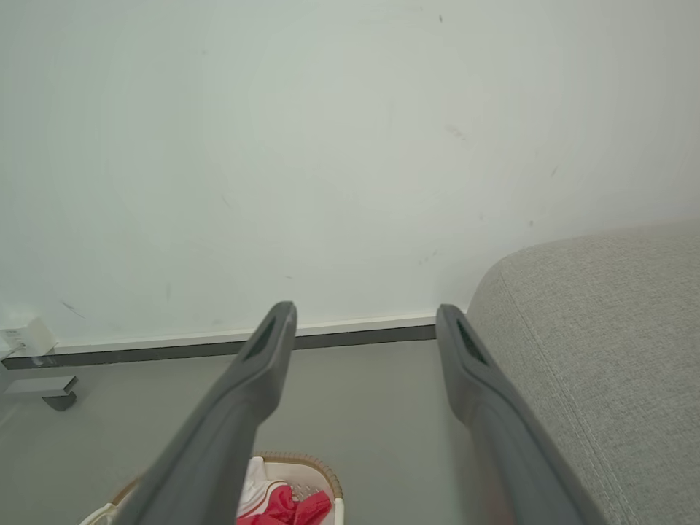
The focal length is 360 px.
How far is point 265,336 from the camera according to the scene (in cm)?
9.4

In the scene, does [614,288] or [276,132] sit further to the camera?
[276,132]

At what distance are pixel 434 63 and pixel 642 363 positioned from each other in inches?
19.52

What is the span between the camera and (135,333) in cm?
87.4

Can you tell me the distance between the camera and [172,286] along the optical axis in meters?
0.797

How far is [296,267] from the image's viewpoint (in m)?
0.743

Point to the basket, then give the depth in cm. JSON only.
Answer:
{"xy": [313, 466], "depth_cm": 42.4}

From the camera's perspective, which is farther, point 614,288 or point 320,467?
point 320,467

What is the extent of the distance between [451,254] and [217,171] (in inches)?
18.21

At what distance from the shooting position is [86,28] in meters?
0.576

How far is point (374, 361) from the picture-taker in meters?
0.770

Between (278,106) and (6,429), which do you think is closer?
(278,106)

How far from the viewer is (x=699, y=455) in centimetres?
17.1

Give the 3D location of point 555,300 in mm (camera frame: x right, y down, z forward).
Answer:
(193, 35, 320)

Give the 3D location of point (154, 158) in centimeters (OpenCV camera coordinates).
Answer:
(-35.1, -18.6, 66.5)

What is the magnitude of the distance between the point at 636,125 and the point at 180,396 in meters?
1.015

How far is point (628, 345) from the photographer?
0.246m

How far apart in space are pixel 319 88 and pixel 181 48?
0.220 m
